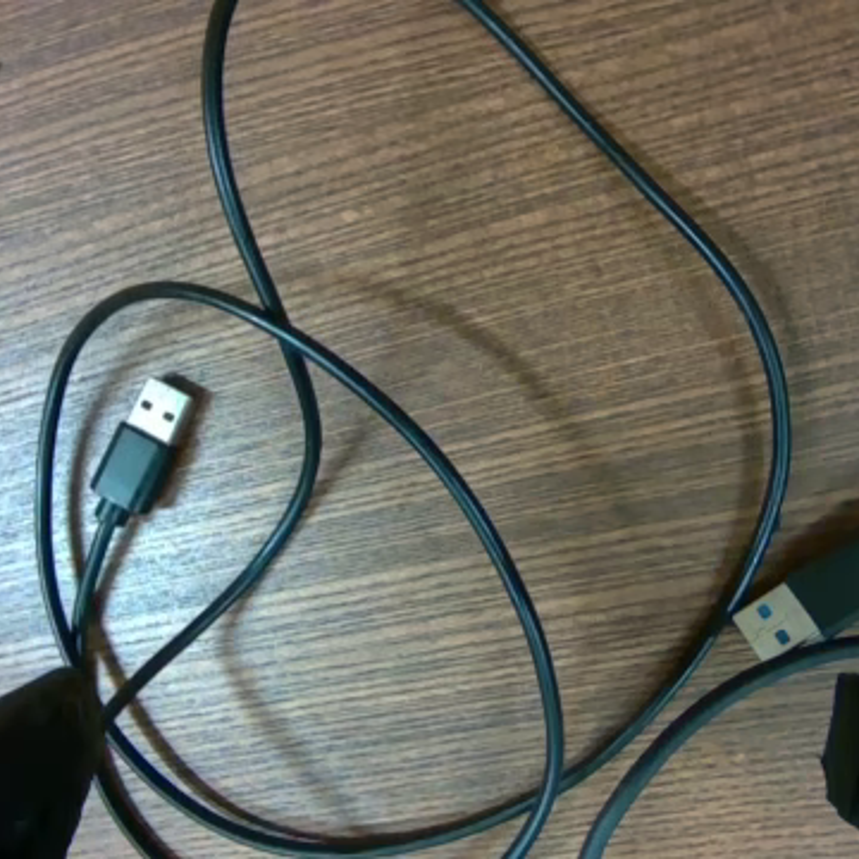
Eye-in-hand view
- the small USB plug at 134,468 lateral displacement from the jaws (mm; positive means right): -79
- the small USB plug at 134,468 forward offset from the jaw tips along the approach axis (mm): 85
